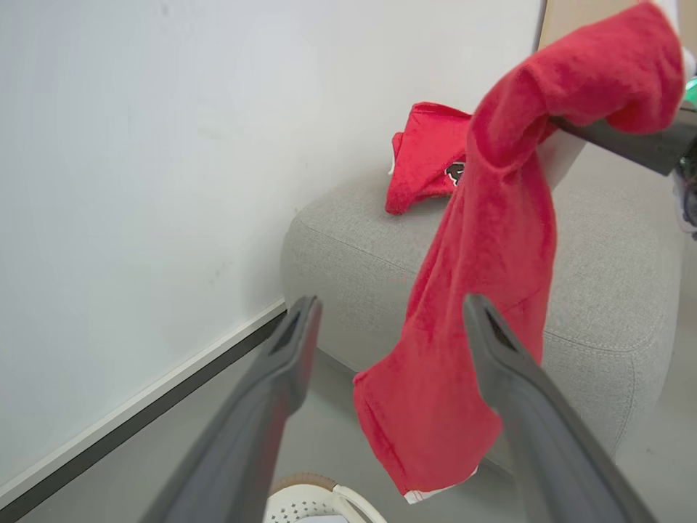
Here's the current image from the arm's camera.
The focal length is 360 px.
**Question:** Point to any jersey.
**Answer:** column 427, row 157

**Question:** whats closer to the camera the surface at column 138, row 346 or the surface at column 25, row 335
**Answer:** The surface at column 25, row 335 is closer.

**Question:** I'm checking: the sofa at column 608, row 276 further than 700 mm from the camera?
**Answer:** No.

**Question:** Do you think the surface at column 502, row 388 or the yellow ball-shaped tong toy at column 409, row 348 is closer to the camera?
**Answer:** I'd need a view that shows the yellow ball-shaped tong toy, and this one doesn't.

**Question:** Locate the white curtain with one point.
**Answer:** The camera can't see the white curtain from here.

